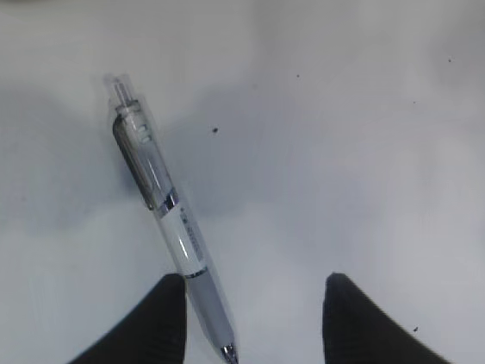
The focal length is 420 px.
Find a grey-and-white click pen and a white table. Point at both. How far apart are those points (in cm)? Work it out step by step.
Grey-and-white click pen: at (174, 229), depth ≈ 19.5 cm
White table: at (386, 172), depth ≈ 24.4 cm
Difference across the image ≈ 11.7 cm
Depth difference = 24.4 - 19.5 = 4.9 cm
Distance = √(difference across the image² + depth difference²) = √(11.7² + 4.9²) = 12.7 cm
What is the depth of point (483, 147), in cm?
26.9
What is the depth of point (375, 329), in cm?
8.8
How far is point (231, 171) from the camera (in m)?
0.212
